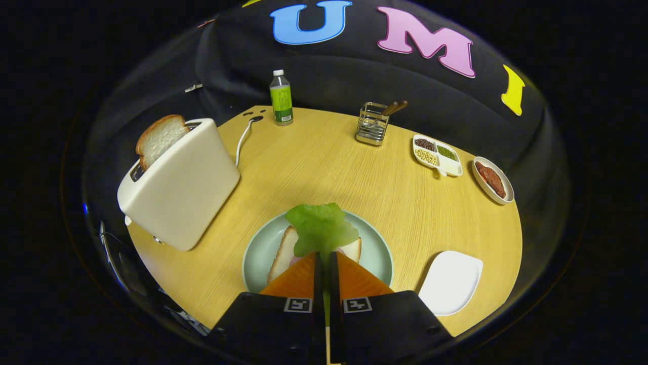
[request] Range to the spot at pixel <454, 144>? Tell me briefly.
[reply] Somewhere near 20.5in.
[request] Along the viewing direction, how far away is the spot at pixel <260, 258>? Tell me briefly.
[reply] 8.1in from the camera.
[request] I need the actual distance from the spot at pixel <382, 165> to the spot at pixel <380, 157>, not the on-screen one. Tell me briefly.
[reply] Around 1.3in, point to point.
[request] Work out how far the spot at pixel <326, 250> is from the camera's viewpoint. Tell me briefly.
[reply] Maybe 5.8in.
